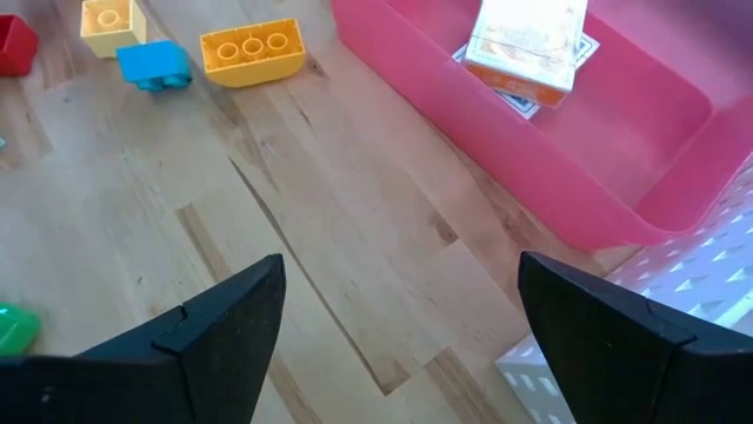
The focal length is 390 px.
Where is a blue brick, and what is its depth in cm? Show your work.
Pixel: (155, 66)
Edges: (151, 43), (158, 91)
Apparent size = √((158 − 151)² + (91 − 43)²) = 49 px
Physical size ≈ 2.9 cm
Distance from the camera = focal length × physical size / apparent size = 390 × 2.9 / 49 = 23.1 cm
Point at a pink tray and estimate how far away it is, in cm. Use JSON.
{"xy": [620, 163], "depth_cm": 25.3}
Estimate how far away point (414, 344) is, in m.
0.208
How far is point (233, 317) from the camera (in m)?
0.074
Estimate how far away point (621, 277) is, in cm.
19.7
